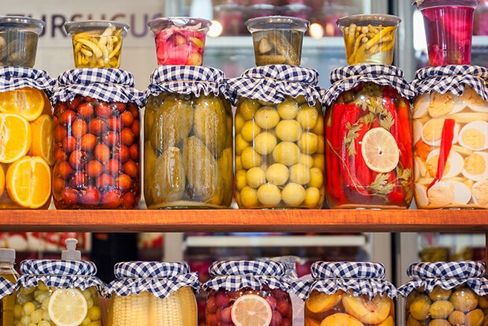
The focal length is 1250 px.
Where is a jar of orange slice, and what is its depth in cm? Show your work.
Position in the image: (9, 138)
Endpoints: (7, 207), (10, 67)
Size in pixels = √((10 - 7)² + (207 - 67)²) = 140 px
Actual size ≈ 20.4 cm
Distance = focal length · actual size / size in pixels = 1250 · 20.4 / 140 = 182.1 cm
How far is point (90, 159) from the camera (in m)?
1.81
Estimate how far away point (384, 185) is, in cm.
179.2
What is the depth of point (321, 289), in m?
1.80
